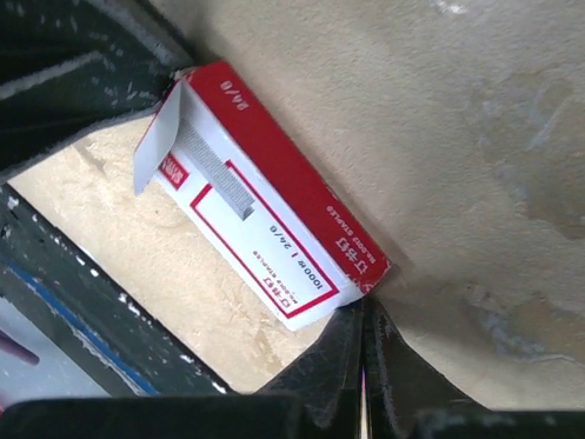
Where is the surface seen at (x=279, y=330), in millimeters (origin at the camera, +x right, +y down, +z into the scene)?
(-4, 40, 186)

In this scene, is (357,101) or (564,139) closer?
(564,139)

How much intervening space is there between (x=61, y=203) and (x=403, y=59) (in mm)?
181

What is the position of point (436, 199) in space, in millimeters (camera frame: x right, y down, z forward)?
(33, -5, 115)

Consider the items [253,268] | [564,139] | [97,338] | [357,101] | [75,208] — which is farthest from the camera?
[97,338]

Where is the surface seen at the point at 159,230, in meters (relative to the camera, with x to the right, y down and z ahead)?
(-0.048, 0.004, 0.199)

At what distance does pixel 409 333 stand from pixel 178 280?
104 millimetres

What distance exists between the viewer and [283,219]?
0.131 meters

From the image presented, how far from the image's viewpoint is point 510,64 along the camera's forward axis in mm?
90

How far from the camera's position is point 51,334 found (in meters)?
0.328

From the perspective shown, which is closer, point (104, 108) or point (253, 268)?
point (104, 108)

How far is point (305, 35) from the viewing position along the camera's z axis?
0.115 meters

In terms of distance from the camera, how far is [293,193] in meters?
0.130

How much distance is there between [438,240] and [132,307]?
171 millimetres

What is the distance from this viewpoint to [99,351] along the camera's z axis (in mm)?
292

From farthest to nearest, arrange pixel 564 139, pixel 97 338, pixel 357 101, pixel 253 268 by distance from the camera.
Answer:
pixel 97 338
pixel 253 268
pixel 357 101
pixel 564 139

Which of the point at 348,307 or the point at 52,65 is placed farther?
the point at 348,307

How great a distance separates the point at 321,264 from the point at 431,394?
5.7 cm

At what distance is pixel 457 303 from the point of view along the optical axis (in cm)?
12.7

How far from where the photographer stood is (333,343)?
10.2cm

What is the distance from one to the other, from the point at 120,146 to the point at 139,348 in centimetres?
12.5

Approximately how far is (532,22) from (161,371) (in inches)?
9.40

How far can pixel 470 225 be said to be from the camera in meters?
0.113
